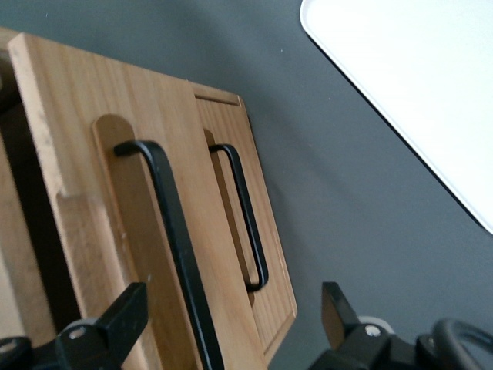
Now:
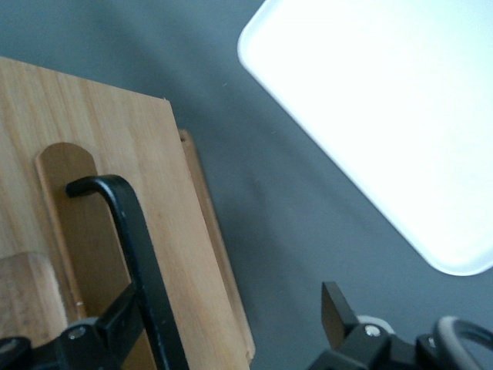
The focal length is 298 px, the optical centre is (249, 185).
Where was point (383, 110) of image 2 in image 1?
[445, 78]
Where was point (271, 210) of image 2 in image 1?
[321, 176]
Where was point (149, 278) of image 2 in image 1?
moved
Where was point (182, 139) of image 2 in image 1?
[235, 105]
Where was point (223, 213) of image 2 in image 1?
[272, 177]
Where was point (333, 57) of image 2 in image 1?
[397, 23]
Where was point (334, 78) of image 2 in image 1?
[397, 45]
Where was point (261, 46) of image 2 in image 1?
[323, 12]
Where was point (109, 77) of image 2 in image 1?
[163, 41]
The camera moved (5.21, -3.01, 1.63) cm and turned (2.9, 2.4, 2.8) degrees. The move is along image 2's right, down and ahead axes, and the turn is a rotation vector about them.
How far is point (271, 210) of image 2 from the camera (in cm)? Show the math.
Same point in image 1: (321, 176)
Lens distortion: small
With the camera's turn undone = (321, 176) rotated by (-2.9, -2.4, -2.8) degrees = (308, 188)
Parallax in x = 308 − 271 = 37 px
Pixels from centre = 308 − 249 = 59 px
Depth = (focal length × move right − pixels from centre × move ahead) ÷ parallax = (298 × 5.21 − 59 × 1.63) ÷ 37 = (1552.58 − 96.17) ÷ 37 = 1456.41 ÷ 37 = 39.4 cm
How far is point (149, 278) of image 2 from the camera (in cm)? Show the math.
Same point in image 1: it moved, so can't triangulate
Depth by eye ≈ 13.3 cm
